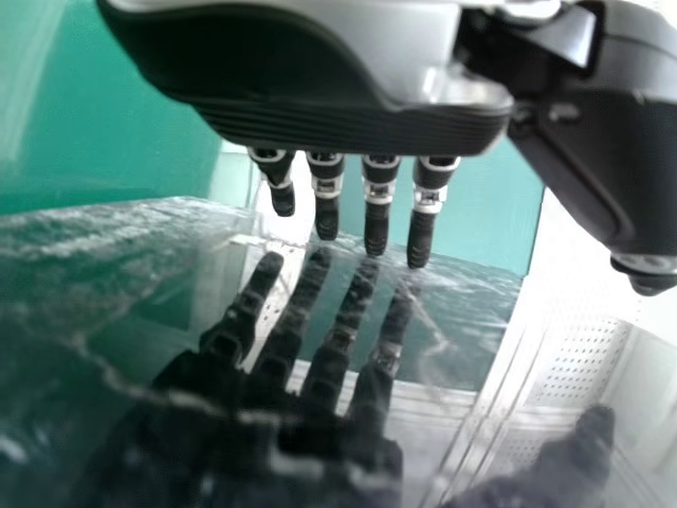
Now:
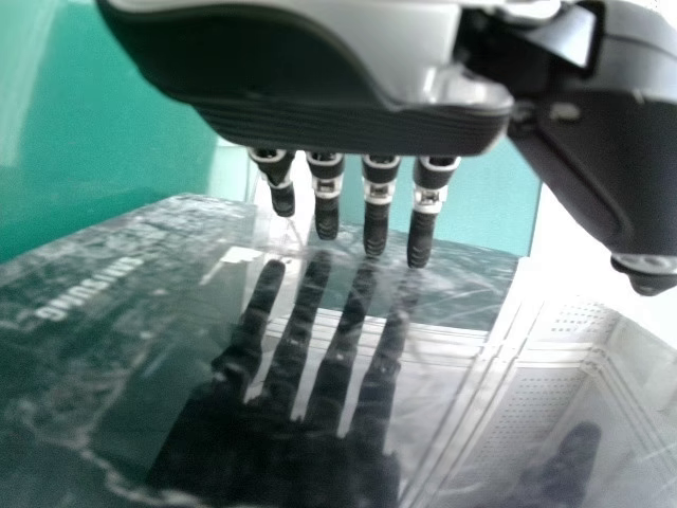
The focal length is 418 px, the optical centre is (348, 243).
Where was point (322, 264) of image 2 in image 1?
[327, 254]
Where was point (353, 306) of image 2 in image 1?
[362, 284]
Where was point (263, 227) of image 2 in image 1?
[264, 227]
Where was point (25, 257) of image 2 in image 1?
[31, 214]
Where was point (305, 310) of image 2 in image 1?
[314, 281]
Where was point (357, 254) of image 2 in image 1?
[358, 253]
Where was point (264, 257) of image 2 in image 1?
[268, 245]
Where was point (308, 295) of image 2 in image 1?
[316, 272]
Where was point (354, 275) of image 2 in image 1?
[360, 266]
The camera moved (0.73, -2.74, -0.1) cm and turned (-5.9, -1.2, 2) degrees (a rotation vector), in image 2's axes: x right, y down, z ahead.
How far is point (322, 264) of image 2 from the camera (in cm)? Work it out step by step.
Same point in image 1: (327, 254)
Lens distortion: small
Without the rotation = (327, 254) rotated by (5.9, 1.2, -2) degrees = (335, 211)
Disparity in y = 211 - 264 = -53 px
Pixels from centre = 211 - 243 = -32 px
Depth = (focal length · move down - pixels from centre · move ahead) / disparity = (418 · (-2.74) - (-32) · (-0.1)) / (-53) = (-1145.32 - 3.2) / (-53) = -1148.52 / (-53) = 21.7 cm
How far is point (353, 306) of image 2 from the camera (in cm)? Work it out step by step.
Same point in image 1: (362, 284)
Lens distortion: small
Without the rotation = (362, 284) rotated by (5.9, 1.2, -2) degrees = (371, 240)
Disparity in y = 240 - 306 = -66 px
Pixels from centre = 240 - 243 = -3 px
Depth = (focal length · move down - pixels from centre · move ahead) / disparity = (418 · (-2.74) - (-3) · (-0.1)) / (-66) = (-1145.32 - 0.3) / (-66) = -1145.62 / (-66) = 17.4 cm
